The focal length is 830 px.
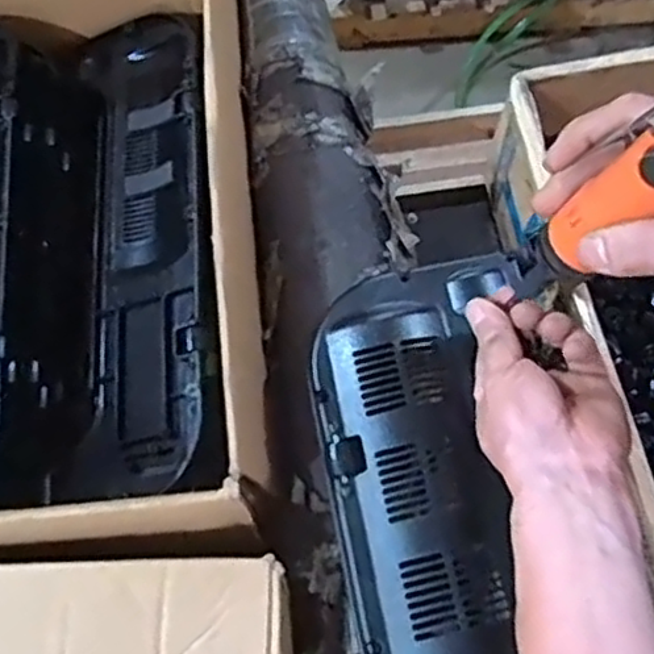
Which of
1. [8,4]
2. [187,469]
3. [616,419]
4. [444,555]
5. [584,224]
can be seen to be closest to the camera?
[584,224]

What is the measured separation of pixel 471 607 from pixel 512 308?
18.5 centimetres

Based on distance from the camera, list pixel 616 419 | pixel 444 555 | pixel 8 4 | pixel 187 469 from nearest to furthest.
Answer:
pixel 616 419 < pixel 444 555 < pixel 187 469 < pixel 8 4

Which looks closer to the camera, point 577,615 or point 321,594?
point 577,615

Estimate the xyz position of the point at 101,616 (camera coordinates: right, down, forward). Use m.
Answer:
(-0.136, 0.175, 0.537)

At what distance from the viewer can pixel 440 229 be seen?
2.902 feet

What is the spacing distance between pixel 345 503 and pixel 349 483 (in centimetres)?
1.3

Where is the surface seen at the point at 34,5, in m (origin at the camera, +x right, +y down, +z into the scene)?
(-0.298, -0.329, 0.842)

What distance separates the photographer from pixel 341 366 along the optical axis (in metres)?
0.58

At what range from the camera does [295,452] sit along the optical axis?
62.7cm

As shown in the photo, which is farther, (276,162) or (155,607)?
(276,162)

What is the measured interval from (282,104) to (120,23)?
273 millimetres

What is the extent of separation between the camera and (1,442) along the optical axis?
70.4 centimetres

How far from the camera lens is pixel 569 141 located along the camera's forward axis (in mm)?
401

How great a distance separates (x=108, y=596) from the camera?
537 millimetres

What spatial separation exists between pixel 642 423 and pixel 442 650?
331mm

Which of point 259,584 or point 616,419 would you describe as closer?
point 616,419

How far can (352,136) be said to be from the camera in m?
0.71

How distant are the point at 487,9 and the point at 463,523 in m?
1.36

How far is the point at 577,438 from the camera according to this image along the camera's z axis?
469 mm

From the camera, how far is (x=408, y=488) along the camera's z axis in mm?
547

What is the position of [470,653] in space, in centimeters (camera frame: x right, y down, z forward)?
(8.7, 19.5, 51.3)

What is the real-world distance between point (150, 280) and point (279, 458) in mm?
212
